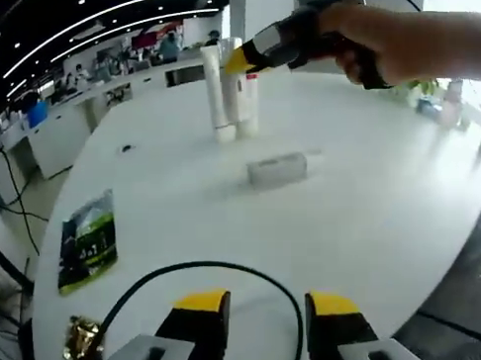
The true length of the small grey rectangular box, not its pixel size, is 8.5 centimeters.
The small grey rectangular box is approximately 4.1 centimeters in width.
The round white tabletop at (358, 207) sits 26.3 centimeters from the camera.
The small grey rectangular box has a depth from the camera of 28.1 centimeters.
